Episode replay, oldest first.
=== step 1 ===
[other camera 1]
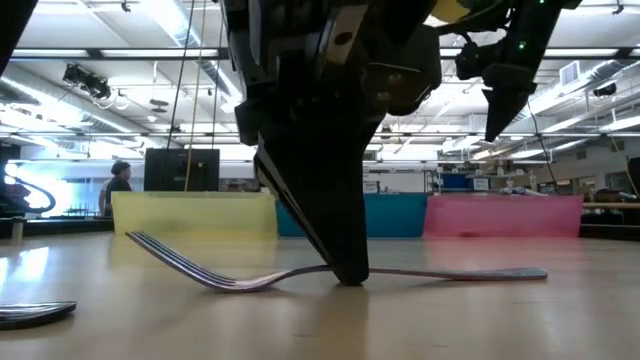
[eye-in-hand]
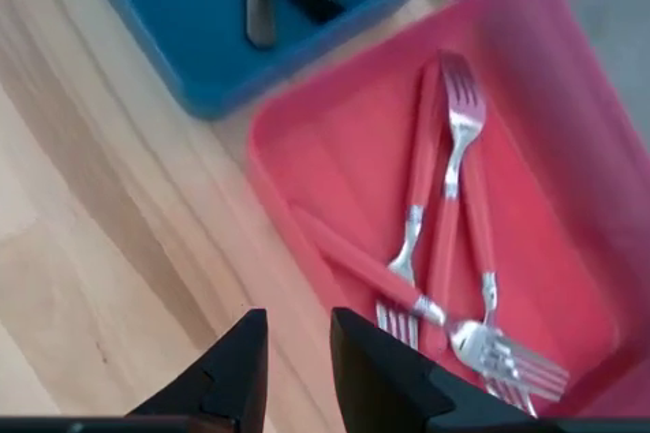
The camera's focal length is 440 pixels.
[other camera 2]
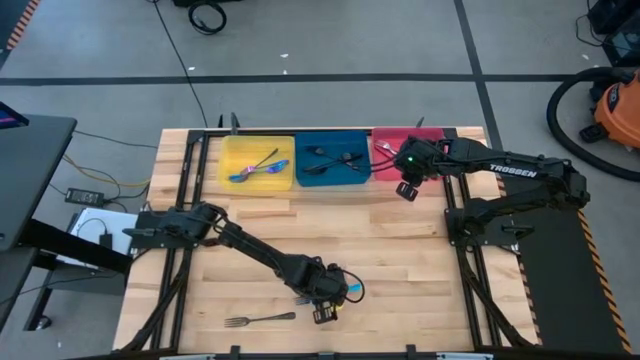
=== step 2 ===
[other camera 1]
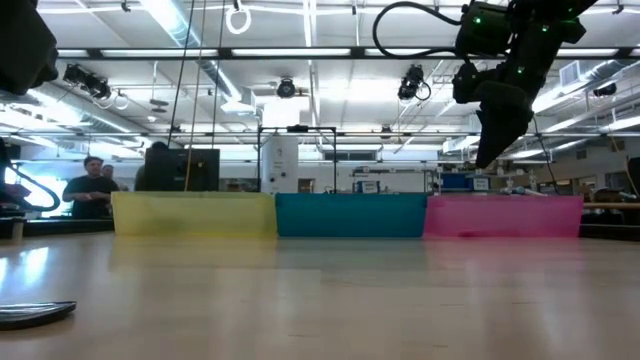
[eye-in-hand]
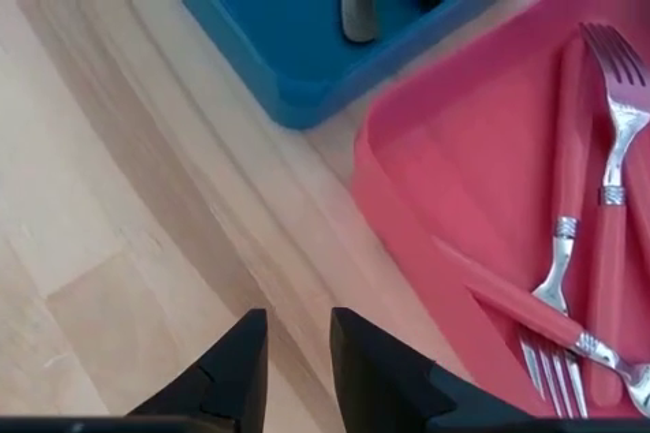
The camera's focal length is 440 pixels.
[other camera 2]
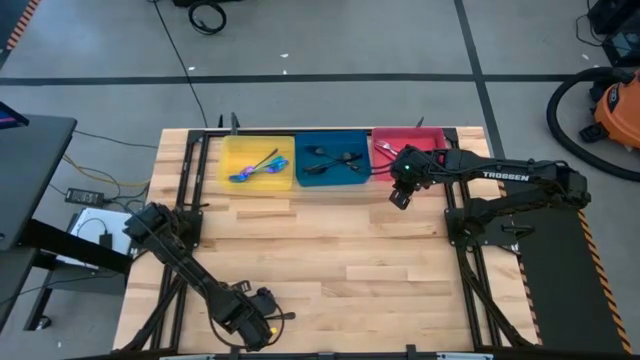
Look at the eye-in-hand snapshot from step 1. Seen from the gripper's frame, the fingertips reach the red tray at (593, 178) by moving 0.189 m right, 0.002 m up and 0.169 m forward.
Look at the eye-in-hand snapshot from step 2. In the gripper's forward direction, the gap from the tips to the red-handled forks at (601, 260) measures 0.098 m.
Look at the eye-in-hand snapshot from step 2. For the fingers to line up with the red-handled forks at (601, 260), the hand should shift 0.150 m right.
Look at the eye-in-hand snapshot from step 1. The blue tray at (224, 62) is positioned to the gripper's left.
